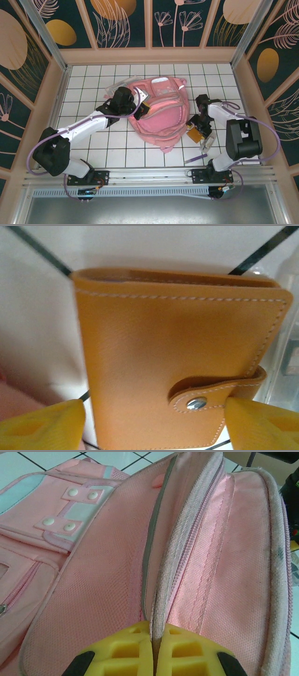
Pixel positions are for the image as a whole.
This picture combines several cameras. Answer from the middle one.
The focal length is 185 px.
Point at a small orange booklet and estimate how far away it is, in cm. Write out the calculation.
Position in the image: (177, 357)
Endpoints: (85, 358), (261, 358)
Apparent size = 261 - 85 = 176 px
Real size ≈ 7.1 cm
Distance = focal length × real size / apparent size = 185 × 7.1 / 176 = 7.5 cm
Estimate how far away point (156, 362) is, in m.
0.074
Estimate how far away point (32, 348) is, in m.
0.091
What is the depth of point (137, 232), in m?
0.063
